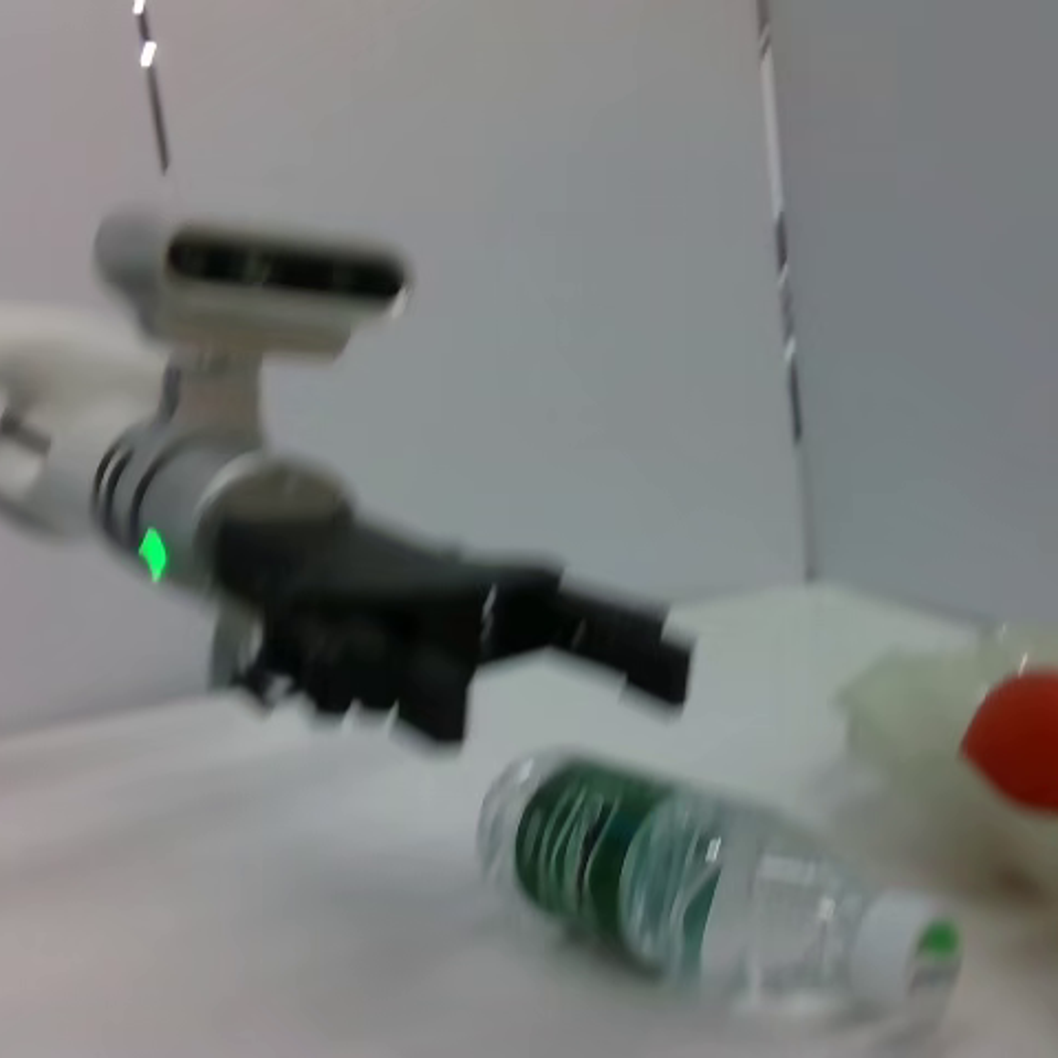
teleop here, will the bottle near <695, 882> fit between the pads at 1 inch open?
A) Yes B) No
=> B
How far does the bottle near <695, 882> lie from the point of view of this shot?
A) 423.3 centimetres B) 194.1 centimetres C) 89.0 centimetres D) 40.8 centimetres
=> D
